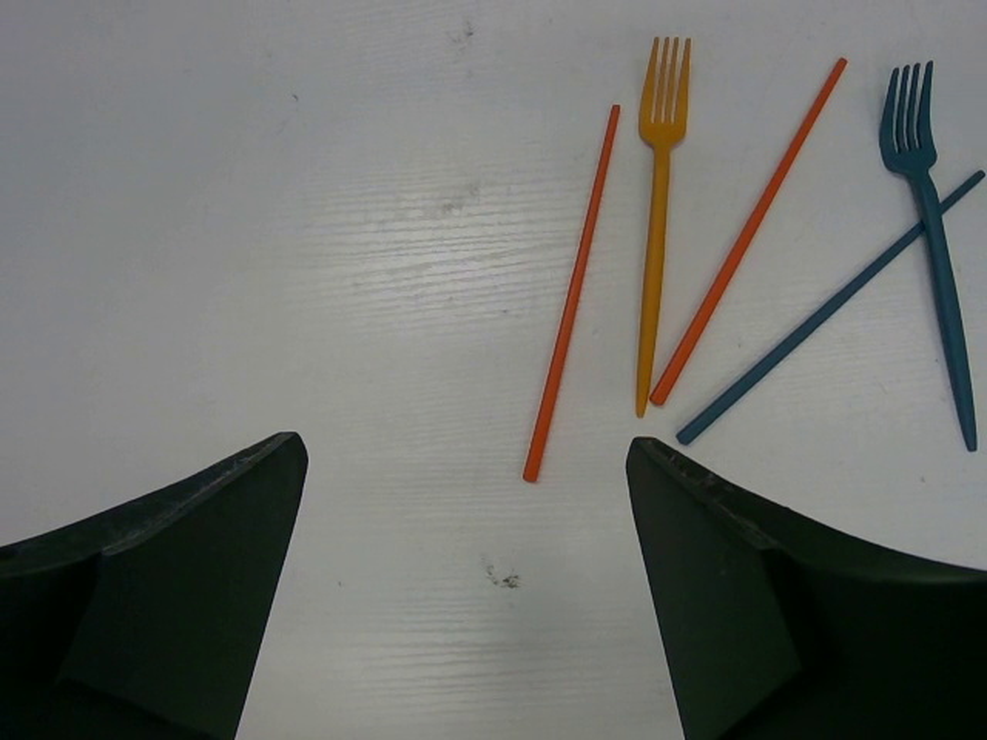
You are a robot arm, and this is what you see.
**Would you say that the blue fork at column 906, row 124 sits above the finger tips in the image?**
yes

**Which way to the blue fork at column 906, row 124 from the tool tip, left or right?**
right

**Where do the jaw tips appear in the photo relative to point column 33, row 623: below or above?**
above

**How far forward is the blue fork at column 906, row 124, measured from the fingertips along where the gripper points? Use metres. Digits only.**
0.189

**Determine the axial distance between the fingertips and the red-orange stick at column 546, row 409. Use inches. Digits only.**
3.6

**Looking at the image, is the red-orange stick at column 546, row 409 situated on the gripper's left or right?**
right

